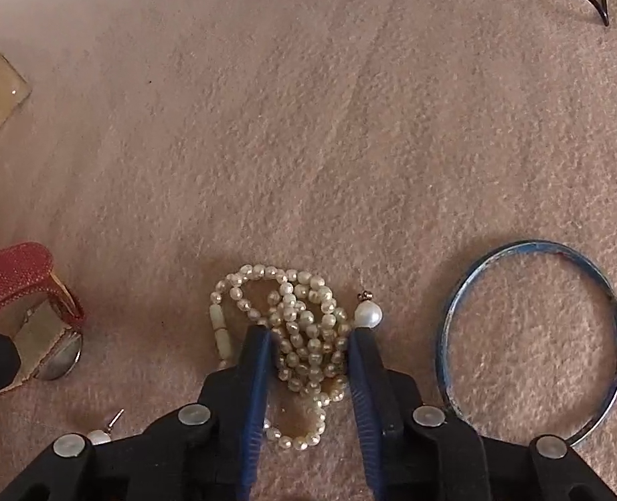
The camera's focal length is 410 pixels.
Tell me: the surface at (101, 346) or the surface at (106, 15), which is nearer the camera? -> The surface at (101, 346)
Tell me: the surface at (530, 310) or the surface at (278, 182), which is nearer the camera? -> The surface at (530, 310)
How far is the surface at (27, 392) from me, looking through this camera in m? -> 0.126m
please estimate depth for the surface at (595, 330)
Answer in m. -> 0.112m
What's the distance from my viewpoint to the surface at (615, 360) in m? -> 0.107m
